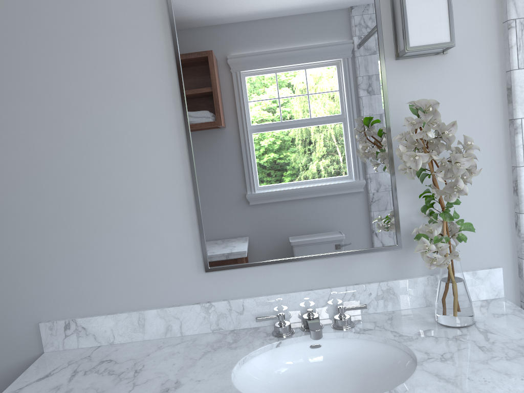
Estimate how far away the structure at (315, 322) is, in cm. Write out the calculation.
Edges: (256, 320), (367, 305)
True size ≈ 38.0 cm
Apparent size = √((367 - 256)² + (320 - 305)²) = 112 px
Focal length ≈ 450 px
Distance = focal length × true size / apparent size = 450 × 38.0 / 112 = 152.7 cm
